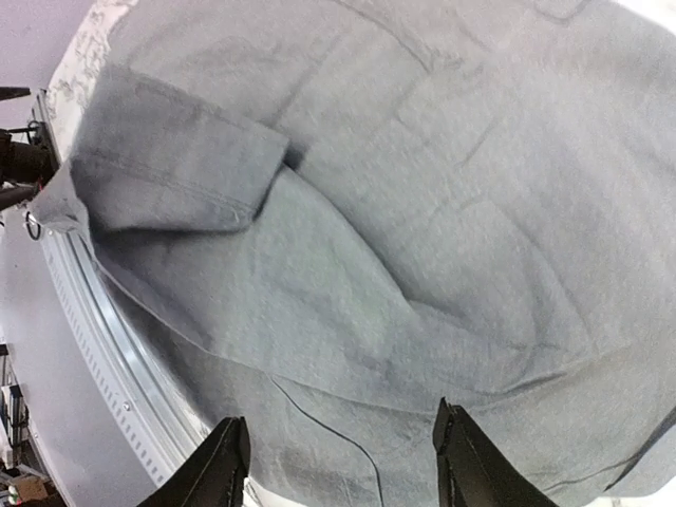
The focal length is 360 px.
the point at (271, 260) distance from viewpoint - 21.6cm
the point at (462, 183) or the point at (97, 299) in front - the point at (462, 183)
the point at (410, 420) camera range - 18.8cm
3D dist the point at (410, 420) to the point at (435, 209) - 11.8cm
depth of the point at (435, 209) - 18.1cm
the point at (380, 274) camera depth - 18.1cm
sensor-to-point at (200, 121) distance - 18.7cm
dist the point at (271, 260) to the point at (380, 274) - 7.0cm
